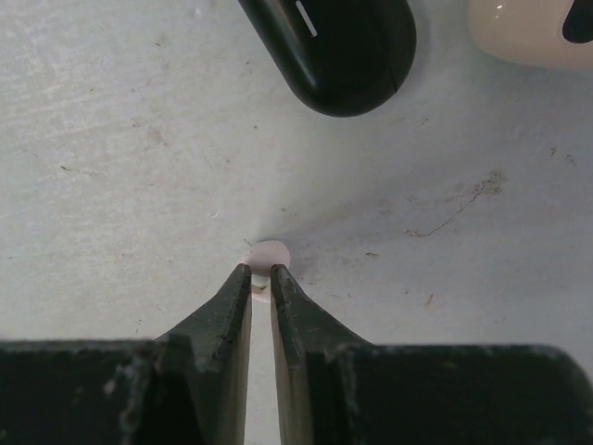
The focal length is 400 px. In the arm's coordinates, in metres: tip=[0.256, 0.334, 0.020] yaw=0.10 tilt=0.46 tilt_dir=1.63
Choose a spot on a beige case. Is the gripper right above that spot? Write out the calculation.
Beige case: pixel (515, 27)
Spot straight below the gripper: (258, 252)
Gap right in the image: about 0.072 m
Gap up in the image: about 0.081 m
Image right, in the arm's axes = (cos(yaw), sin(yaw)) = (cos(0.10), sin(0.10)) = (0.995, 0.100)
Image up, in the arm's axes = (-sin(yaw), cos(yaw)) = (-0.100, 0.995)
Move = gap right * image right + gap up * image up = 0.072 * (0.995, 0.100) + 0.081 * (-0.100, 0.995) = (0.064, 0.088) m
Target = tip + move = (0.256, 0.334) + (0.064, 0.088) = (0.320, 0.422) m
Distance to move = sqrt(0.064^2 + 0.088^2) = 0.109 m
Lined up (within 0.02 m)? 0.109 >= 0.02, so no
